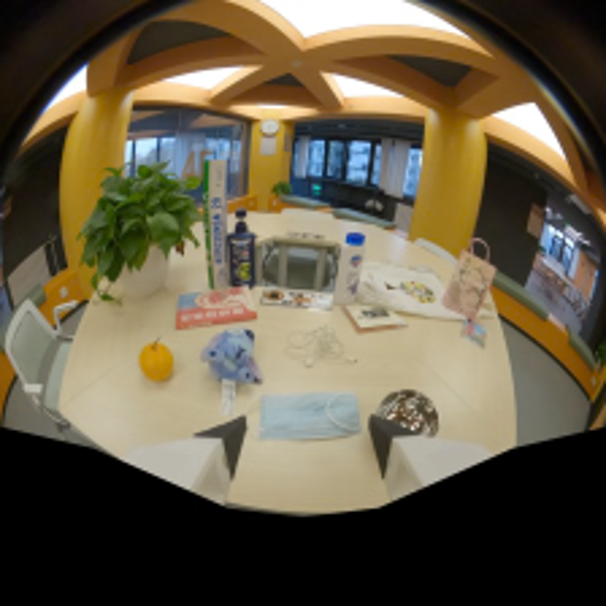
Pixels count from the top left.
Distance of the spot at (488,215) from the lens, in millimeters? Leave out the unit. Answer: 2747
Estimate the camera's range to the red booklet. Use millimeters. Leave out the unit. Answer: 581
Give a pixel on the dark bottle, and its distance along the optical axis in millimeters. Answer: (242,250), 629 mm
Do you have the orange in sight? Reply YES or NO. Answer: YES
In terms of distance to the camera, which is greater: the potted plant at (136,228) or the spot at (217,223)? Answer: spot at (217,223)
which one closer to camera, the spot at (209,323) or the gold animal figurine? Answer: not in view
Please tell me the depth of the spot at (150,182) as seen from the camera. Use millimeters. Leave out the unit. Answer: 411
